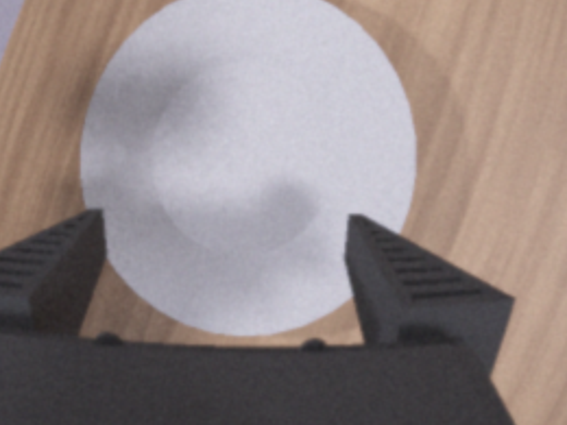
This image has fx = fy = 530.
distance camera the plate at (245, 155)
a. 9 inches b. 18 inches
a
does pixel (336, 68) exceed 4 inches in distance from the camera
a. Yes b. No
a
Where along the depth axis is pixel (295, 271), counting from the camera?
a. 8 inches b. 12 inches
a
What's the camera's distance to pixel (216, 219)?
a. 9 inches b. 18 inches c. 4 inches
a
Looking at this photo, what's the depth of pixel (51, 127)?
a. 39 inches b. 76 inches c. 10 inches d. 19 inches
c
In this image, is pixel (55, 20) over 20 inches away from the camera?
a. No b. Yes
a
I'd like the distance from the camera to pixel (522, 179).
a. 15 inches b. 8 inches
b
